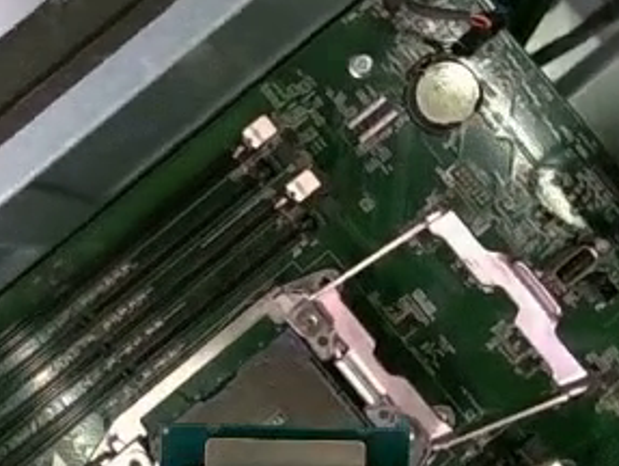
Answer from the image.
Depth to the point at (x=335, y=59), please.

275 mm

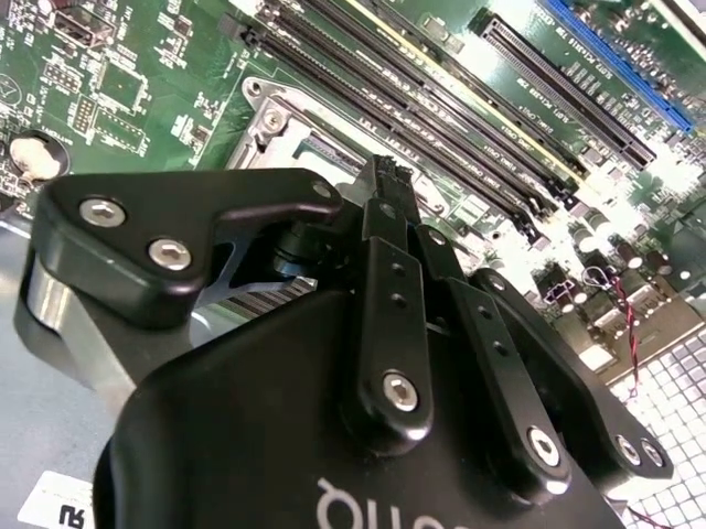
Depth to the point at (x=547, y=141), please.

183 mm

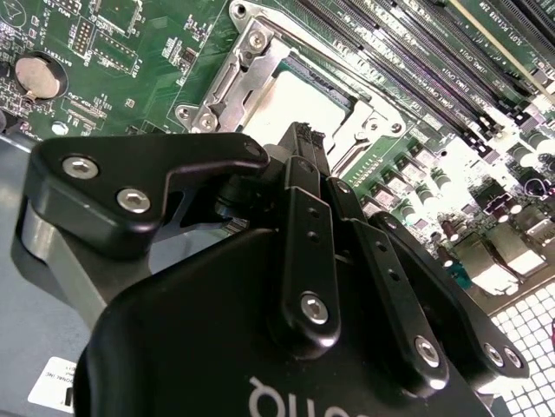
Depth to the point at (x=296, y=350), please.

65 mm

